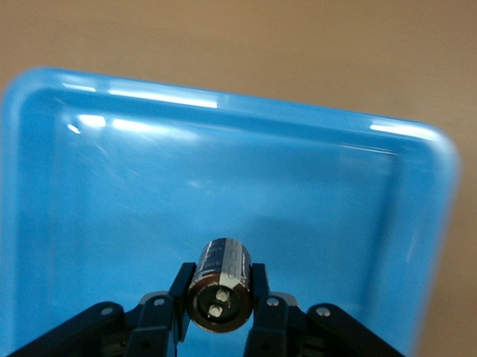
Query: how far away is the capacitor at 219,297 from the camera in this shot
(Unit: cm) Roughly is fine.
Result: Maybe 13 cm.
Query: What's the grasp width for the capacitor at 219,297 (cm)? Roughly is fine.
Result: About 3 cm, judging by the image.
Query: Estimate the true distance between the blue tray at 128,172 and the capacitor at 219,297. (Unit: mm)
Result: Approximately 149 mm.
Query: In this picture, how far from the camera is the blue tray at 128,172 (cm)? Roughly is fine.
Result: 24 cm.
